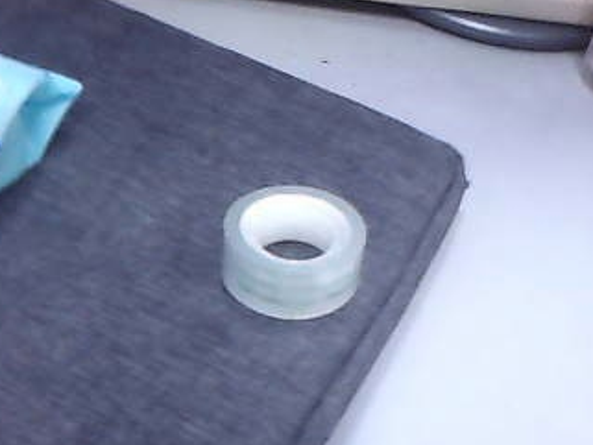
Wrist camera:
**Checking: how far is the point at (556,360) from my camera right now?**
301 millimetres

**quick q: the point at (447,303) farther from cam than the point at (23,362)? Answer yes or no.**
yes

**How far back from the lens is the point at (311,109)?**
358 millimetres

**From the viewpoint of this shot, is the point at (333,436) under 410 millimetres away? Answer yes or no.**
yes

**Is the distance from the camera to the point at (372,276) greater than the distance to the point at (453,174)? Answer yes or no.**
no

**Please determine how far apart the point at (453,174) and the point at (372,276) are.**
76 millimetres

